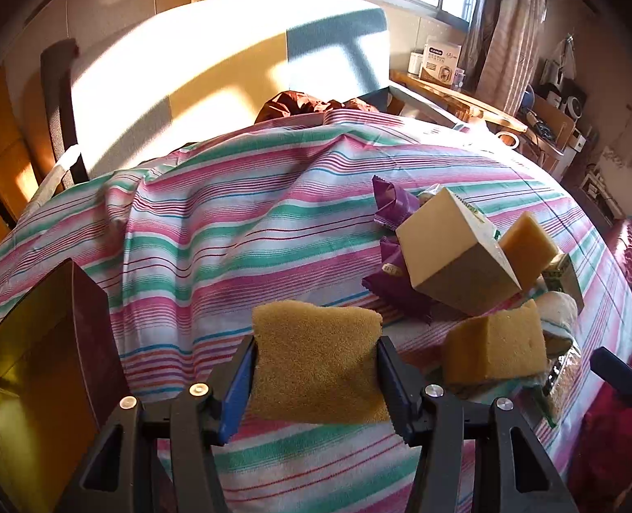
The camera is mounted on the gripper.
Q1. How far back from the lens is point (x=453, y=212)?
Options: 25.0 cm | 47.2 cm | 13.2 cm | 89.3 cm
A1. 13.2 cm

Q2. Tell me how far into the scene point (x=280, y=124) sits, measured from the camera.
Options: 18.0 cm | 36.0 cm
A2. 36.0 cm

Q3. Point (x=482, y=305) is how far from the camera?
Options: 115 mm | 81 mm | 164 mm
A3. 164 mm

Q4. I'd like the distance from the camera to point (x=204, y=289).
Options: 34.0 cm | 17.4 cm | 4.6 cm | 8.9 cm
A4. 17.4 cm

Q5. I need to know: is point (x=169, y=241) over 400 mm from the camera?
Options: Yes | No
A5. No

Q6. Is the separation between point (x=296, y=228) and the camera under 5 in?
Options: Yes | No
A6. No

